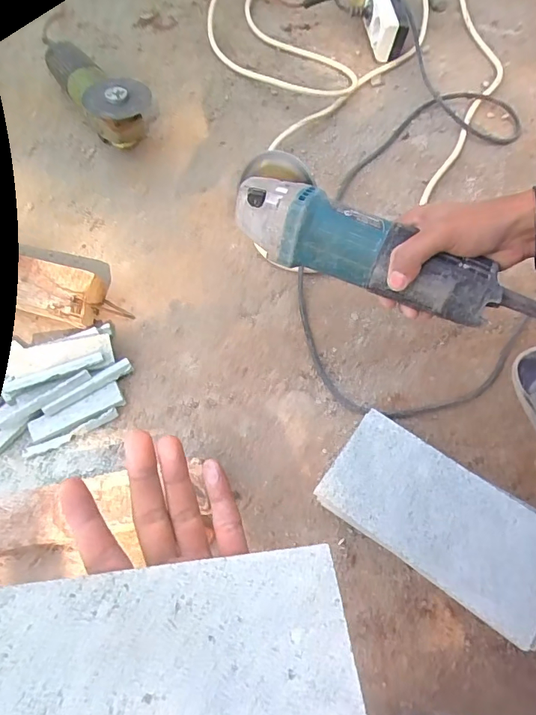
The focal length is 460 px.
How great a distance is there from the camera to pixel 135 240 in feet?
1.992

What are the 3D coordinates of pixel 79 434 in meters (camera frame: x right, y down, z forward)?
(-0.201, 0.082, 0.488)

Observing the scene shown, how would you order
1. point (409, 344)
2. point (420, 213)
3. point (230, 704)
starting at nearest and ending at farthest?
point (230, 704) < point (420, 213) < point (409, 344)

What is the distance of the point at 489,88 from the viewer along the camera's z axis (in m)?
0.719

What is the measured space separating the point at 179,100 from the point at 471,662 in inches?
32.28

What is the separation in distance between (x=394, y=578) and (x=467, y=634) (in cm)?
7.6

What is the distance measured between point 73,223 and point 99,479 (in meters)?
0.368

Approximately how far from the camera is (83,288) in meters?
0.514

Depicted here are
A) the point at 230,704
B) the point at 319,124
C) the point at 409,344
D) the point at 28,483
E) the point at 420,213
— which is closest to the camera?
the point at 230,704

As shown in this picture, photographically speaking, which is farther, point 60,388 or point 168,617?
point 60,388

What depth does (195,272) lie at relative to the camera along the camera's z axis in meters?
0.579

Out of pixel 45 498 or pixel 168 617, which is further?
pixel 45 498

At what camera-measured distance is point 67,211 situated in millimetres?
631

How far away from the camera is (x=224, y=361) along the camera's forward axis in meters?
0.526

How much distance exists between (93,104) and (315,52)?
41.7 centimetres

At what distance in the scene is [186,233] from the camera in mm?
608

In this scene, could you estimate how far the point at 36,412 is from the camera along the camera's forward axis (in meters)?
0.476

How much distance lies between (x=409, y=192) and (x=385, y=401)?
31.1 cm

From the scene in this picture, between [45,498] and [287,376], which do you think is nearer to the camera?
[45,498]

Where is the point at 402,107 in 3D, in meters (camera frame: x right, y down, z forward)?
(0.213, -0.396, 0.724)

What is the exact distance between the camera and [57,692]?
201 mm

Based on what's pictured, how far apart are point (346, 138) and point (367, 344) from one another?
35.3 cm

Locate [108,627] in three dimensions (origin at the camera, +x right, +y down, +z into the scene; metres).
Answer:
(-0.076, 0.129, 0.217)
